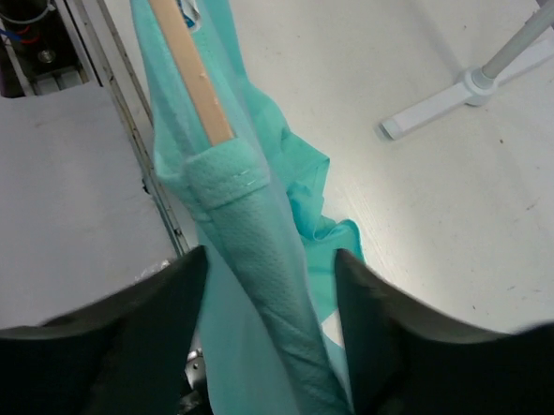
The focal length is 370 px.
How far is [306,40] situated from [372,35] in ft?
0.36

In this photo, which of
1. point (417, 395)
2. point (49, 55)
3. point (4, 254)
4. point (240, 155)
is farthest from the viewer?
point (49, 55)

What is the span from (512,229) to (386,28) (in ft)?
1.22

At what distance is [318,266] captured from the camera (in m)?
0.46

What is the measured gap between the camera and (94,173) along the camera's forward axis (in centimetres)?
47.2

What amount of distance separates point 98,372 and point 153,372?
0.094ft

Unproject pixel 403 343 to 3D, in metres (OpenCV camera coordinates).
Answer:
(0.022, 0.024, 0.064)

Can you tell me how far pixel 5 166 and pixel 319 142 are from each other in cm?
40.6

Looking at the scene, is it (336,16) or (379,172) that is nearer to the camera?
(379,172)

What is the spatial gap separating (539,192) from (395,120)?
10.46 inches

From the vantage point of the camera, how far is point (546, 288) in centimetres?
53.1

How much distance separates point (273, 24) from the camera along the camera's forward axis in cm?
55.8

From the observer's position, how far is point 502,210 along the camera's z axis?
0.55m

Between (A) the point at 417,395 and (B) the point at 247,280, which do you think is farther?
(B) the point at 247,280

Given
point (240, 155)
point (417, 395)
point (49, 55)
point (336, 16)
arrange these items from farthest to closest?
point (336, 16), point (49, 55), point (240, 155), point (417, 395)

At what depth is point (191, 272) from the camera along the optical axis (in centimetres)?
12.4

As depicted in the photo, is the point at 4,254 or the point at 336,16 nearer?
the point at 4,254

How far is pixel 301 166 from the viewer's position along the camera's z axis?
468 mm

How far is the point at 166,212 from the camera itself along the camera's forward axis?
478 mm

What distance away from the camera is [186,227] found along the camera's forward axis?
47.9cm

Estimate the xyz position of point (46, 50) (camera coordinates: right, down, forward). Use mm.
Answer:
(-305, -208, 490)

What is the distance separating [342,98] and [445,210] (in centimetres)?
22.5

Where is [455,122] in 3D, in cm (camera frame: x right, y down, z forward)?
(28.0, -13.4, 56.9)
